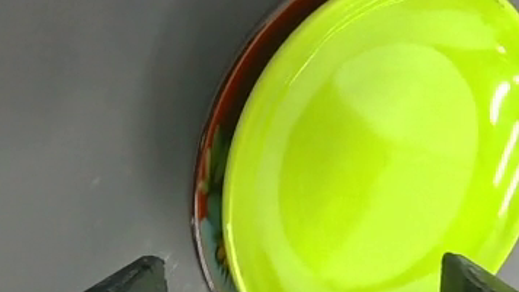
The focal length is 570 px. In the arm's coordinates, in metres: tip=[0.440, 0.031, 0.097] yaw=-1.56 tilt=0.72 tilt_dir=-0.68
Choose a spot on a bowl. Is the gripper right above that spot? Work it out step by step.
Bowl: pixel (304, 2)
Going straight down, the gripper lands at: (242, 220)
Error right in the image ≈ 0.025 m
Error up in the image ≈ 0.067 m
Image right, in the arm's axes = (cos(yaw), sin(yaw)) = (cos(-1.56), sin(-1.56)) = (0.011, -1.000)
Image up, in the arm's axes = (-sin(yaw), cos(yaw)) = (1.000, 0.011)
Move = error right * image right + error up * image up = 0.025 * (0.011, -1.000) + 0.067 * (1.000, 0.011) = (0.067, -0.024) m
New position = tip + move = (0.440, 0.031) + (0.067, -0.024) = (0.507, 0.007) m
Distance to move = sqrt(0.067^2 + (-0.024)^2) = 0.071 m
Lined up (within 0.02 m)? 0.071 >= 0.02, so no
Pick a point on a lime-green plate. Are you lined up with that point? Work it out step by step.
Lime-green plate: pixel (391, 143)
Going straight down, the gripper lands at: (242, 220)
Error right in the image ≈ 0.071 m
Error up in the image ≈ 0.013 m
Image right, in the arm's axes = (cos(yaw), sin(yaw)) = (cos(-1.56), sin(-1.56)) = (0.011, -1.000)
Image up, in the arm's axes = (-sin(yaw), cos(yaw)) = (1.000, 0.011)
Move = error right * image right + error up * image up = 0.071 * (0.011, -1.000) + 0.013 * (1.000, 0.011) = (0.014, -0.071) m
New position = tip + move = (0.440, 0.031) + (0.014, -0.071) = (0.454, -0.040) m
Distance to move = sqrt(0.014^2 + (-0.071)^2) = 0.072 m
Lined up (within 0.02 m)? 0.072 >= 0.02, so no
